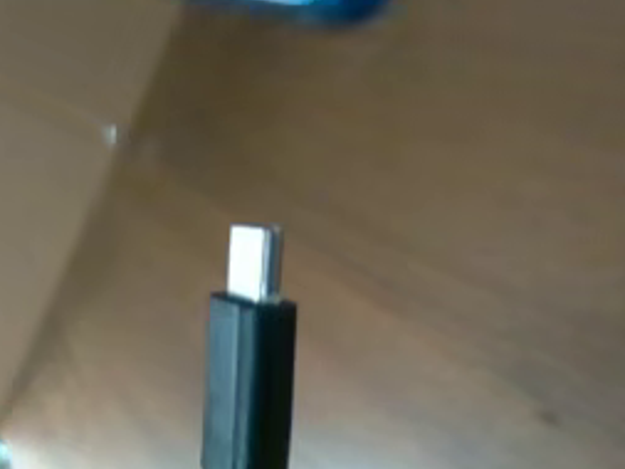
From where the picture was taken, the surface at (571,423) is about 35.8 centimeters away.
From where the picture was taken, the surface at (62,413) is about 79.1 centimeters away.
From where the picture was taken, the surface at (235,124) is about 71.5 centimeters away.
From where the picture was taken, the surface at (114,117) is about 91.1 centimeters away.
